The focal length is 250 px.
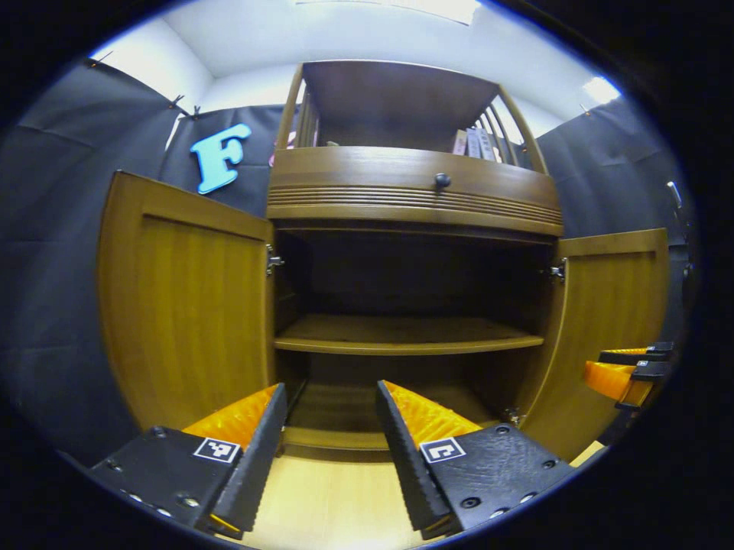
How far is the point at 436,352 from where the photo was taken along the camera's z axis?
0.352 m

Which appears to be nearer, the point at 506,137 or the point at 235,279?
the point at 235,279

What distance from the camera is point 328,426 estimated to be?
47.9 cm

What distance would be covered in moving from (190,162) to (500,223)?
3.235 ft

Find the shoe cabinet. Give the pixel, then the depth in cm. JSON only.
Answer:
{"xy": [413, 206], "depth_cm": 34.3}

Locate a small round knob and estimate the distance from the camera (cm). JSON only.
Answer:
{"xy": [441, 181], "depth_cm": 33.6}

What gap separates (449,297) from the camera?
2.414ft

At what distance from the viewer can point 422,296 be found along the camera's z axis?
2.376 feet

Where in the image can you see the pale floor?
[325,504]

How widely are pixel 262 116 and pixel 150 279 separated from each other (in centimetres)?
97.7

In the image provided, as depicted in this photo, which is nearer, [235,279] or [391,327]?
[235,279]

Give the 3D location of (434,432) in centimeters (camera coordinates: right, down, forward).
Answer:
(3.1, 7.5, 8.0)

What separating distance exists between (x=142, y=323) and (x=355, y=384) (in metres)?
0.699

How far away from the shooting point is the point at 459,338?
15.87 inches

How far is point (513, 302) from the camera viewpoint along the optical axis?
0.500m

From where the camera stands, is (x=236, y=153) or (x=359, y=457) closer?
(x=359, y=457)

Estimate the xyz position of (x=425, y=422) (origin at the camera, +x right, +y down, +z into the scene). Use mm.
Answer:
(29, 74, 89)

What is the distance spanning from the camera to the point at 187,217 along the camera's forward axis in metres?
0.172

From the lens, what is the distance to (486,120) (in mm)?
597

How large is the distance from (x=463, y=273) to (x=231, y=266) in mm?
660
